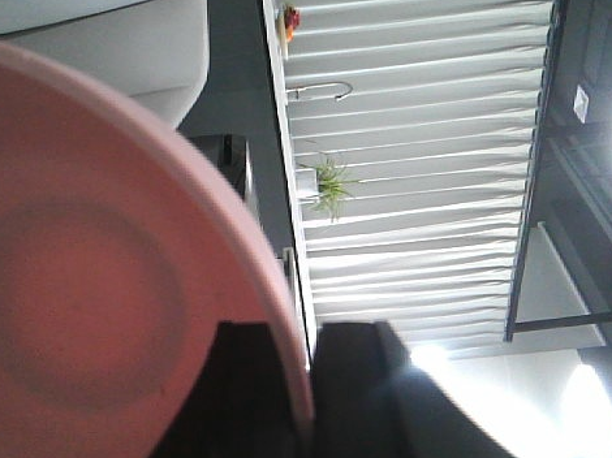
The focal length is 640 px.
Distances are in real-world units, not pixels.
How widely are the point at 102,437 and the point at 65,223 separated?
56 millimetres

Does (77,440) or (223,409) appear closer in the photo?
(223,409)

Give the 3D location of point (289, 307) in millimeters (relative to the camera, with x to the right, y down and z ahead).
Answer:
(-3, 13, 108)

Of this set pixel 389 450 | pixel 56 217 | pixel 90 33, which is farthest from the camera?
pixel 90 33

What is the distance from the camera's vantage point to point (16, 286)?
0.166 m

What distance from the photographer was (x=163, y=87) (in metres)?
1.052

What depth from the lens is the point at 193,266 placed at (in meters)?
0.156

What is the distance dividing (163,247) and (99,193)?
0.066 ft

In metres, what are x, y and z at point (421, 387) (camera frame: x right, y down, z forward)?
(0.017, 0.023, 0.095)

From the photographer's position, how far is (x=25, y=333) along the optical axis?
17.0 cm

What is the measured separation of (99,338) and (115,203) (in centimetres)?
3.8

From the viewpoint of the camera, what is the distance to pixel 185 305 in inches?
6.36

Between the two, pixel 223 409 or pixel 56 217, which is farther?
pixel 56 217

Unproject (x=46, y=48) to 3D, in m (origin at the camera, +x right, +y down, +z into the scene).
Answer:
(-0.406, -0.282, 0.986)

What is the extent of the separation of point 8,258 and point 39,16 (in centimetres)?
91.8

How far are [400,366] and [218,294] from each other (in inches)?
2.47

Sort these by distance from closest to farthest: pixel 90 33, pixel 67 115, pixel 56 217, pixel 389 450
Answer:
pixel 389 450
pixel 67 115
pixel 56 217
pixel 90 33

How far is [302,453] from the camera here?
0.094 metres

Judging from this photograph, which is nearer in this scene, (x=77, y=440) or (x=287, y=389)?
(x=287, y=389)

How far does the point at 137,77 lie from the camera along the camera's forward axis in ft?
3.387

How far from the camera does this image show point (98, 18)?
0.988 meters

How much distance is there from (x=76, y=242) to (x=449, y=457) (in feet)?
0.367

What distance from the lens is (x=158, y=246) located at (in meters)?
0.159
